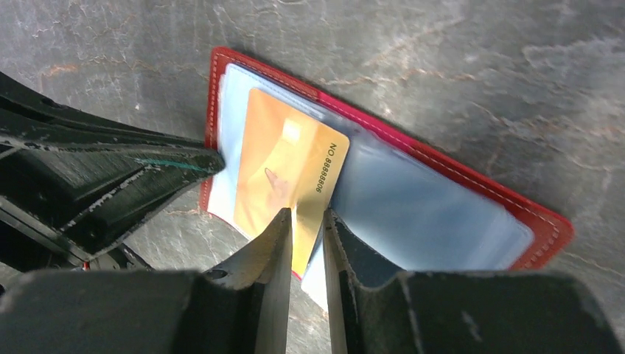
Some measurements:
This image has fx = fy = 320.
Sideways, where's the red card holder seen at (552, 228) compared to the fingertips? (in millimeters) A rough figure will do.
right by 81 millimetres

Sideways, where's the orange credit card seen at (293, 150) compared to the fingertips? (in millimeters) A rough figure will do.
left by 6 millimetres

If the hand keeps moving straight where it points, how far until the fingertips are level with the orange credit card seen at (293, 150)? (in millimeters) A rough figure will do.
approximately 20 millimetres

distance camera the red card holder seen at (552, 228)
(in millimeters) A rough figure will do.
approximately 104 millimetres

